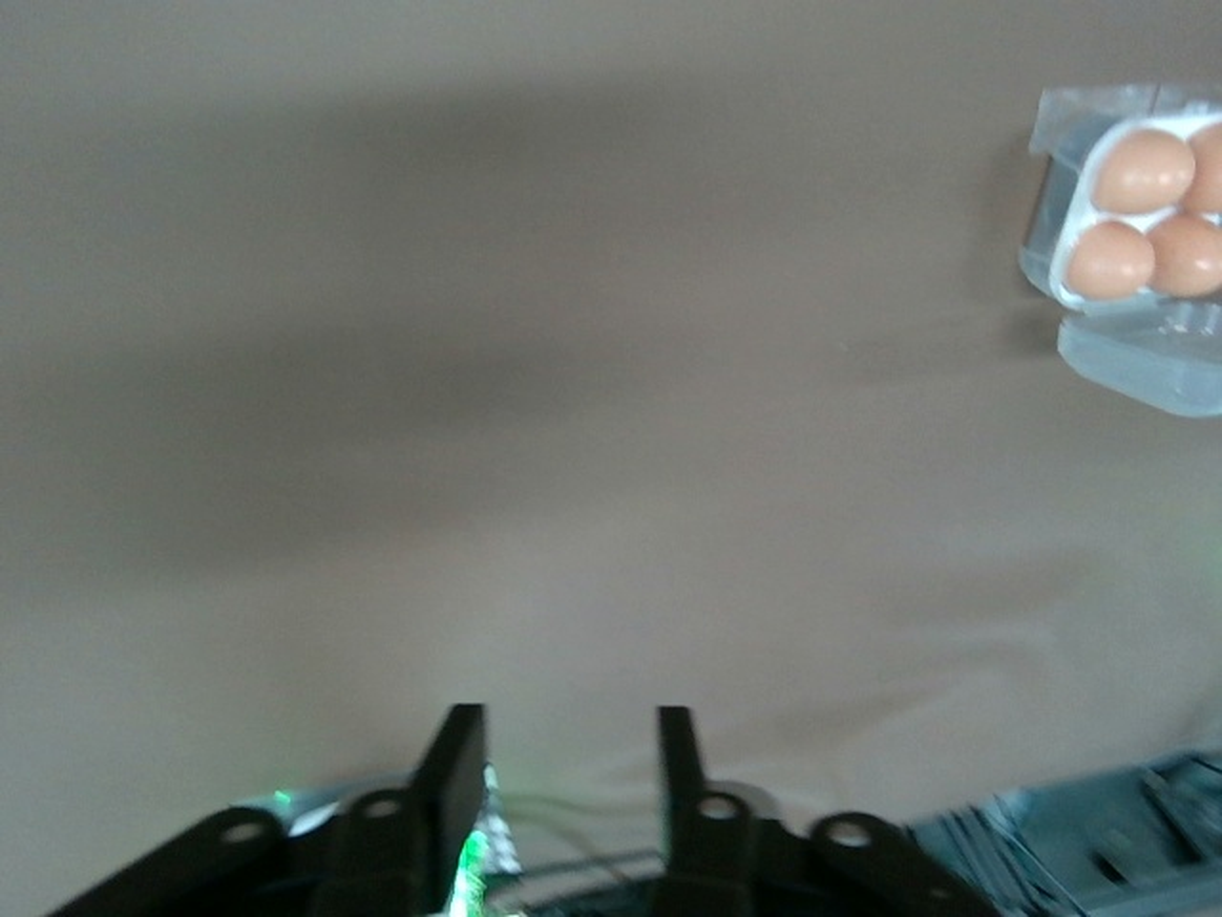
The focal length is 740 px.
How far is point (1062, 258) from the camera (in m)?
0.40
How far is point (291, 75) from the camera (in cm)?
30.6
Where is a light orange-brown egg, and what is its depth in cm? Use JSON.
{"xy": [1186, 239], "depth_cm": 38.9}
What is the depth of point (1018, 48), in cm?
36.1
